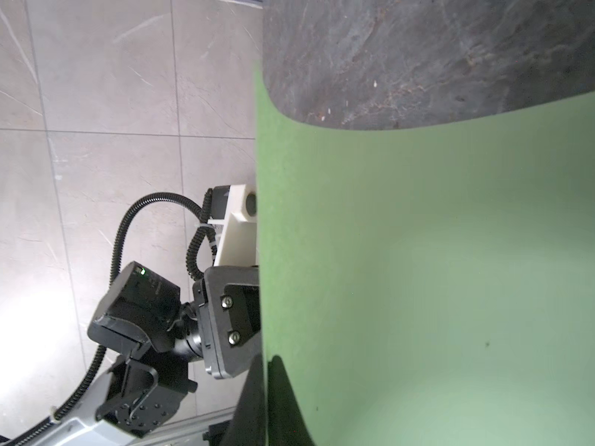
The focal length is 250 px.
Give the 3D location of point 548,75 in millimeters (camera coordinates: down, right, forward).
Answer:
(-59, 106, 121)

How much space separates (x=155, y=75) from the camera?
1.635 ft

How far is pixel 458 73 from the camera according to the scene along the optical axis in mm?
154

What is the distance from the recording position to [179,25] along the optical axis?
50.0 centimetres

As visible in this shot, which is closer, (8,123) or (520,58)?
(520,58)

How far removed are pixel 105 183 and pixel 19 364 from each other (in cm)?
43.7

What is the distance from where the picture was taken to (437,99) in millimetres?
166

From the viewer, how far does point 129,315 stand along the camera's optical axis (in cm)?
19.8

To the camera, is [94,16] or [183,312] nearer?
[183,312]

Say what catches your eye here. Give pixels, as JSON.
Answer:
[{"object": "paper", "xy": [447, 270]}]

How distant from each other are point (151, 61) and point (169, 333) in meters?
0.529

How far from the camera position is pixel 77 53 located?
0.438m

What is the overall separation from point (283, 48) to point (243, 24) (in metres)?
0.242

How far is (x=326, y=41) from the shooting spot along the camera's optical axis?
279 mm

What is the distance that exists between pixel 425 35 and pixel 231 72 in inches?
19.60

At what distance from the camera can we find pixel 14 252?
45.1 centimetres

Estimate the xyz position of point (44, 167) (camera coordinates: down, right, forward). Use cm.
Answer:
(-10.5, -51.3, 44.7)
